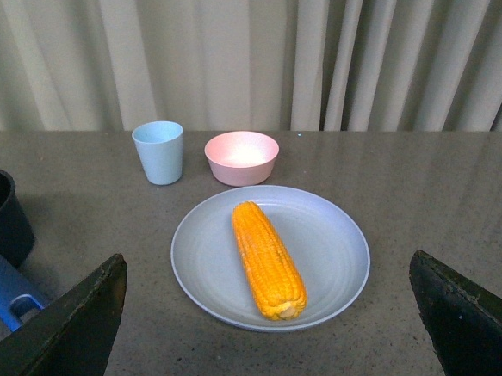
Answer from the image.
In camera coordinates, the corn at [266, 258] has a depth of 359 mm.
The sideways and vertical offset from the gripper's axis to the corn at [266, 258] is 20 mm to the right and 177 mm down.
